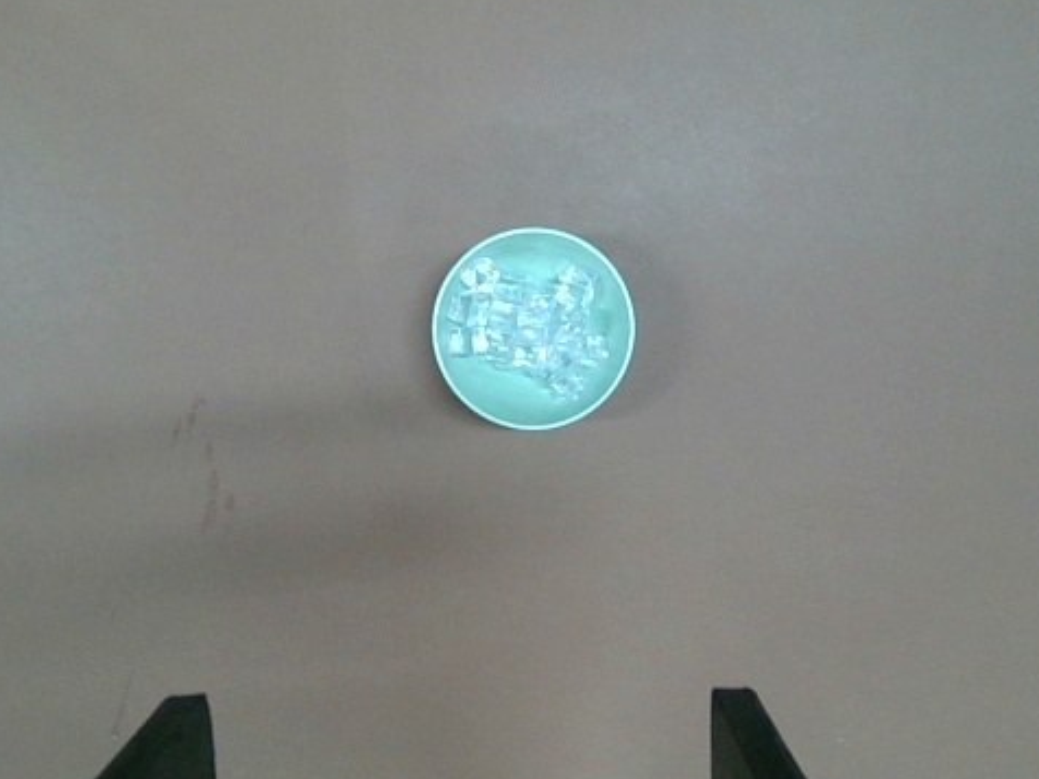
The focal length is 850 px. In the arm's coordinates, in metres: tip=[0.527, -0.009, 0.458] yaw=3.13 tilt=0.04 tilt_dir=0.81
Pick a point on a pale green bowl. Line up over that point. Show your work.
Pale green bowl: at (505, 396)
Spot straight below the gripper: (512, 394)
Offset right in the picture ≈ -0.005 m
Offset up in the picture ≈ -0.001 m
Picture right, in the arm's axes = (cos(yaw), sin(yaw)) = (cos(3.13), sin(3.13)) = (-1.000, 0.012)
Picture up, in the arm's axes = (-sin(yaw), cos(yaw)) = (-0.012, -1.000)
Move = offset right × picture right + offset up × picture up = -0.005 × (-1.000, 0.012) + (-0.001) × (-0.012, -1.000) = (0.005, 0.001) m
New position = tip + move = (0.527, -0.009) + (0.005, 0.001) = (0.532, -0.008) m
Length of the move = √(0.005² + 0.001²) = 0.005 m
Lined up before the move (within 0.02 m)? 0.005 < 0.02, so yes
